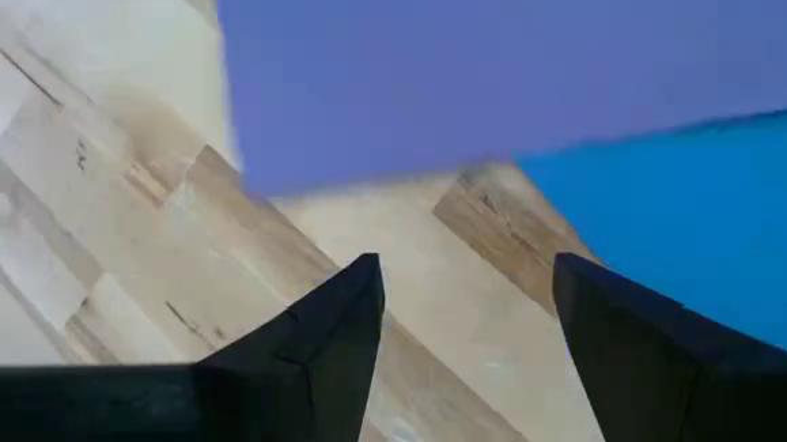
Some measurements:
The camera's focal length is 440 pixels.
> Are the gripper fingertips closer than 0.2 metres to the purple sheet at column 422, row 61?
Yes.
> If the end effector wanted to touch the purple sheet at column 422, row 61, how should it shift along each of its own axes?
Left 0.017 metres, up 0.044 metres, forward 0.110 metres.
